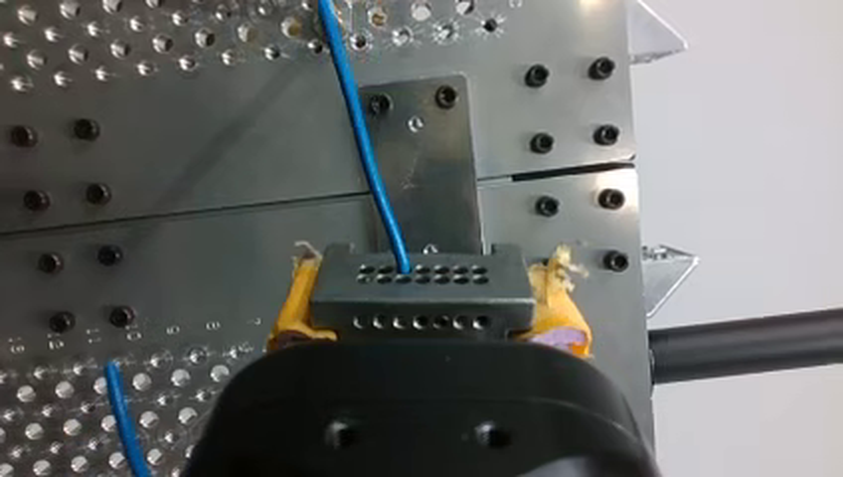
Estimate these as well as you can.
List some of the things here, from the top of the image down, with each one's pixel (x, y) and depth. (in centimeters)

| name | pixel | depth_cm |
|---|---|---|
| black bolt | [599, 70] | 27.3 |
| black bolt | [535, 76] | 27.7 |
| black bolt | [446, 96] | 27.3 |
| black bolt | [380, 104] | 27.3 |
| black bolt | [88, 130] | 28.2 |
| black bolt | [603, 136] | 27.7 |
| black bolt | [541, 144] | 28.1 |
| black bolt | [98, 193] | 28.6 |
| black bolt | [613, 199] | 28.3 |
| black bolt | [32, 199] | 28.8 |
| black bolt | [545, 205] | 28.3 |
| black bolt | [110, 255] | 29.1 |
| black bolt | [617, 261] | 28.6 |
| black bolt | [50, 263] | 29.2 |
| black bolt | [122, 317] | 29.4 |
| black bolt | [60, 322] | 29.4 |
| black rod | [804, 338] | 32.1 |

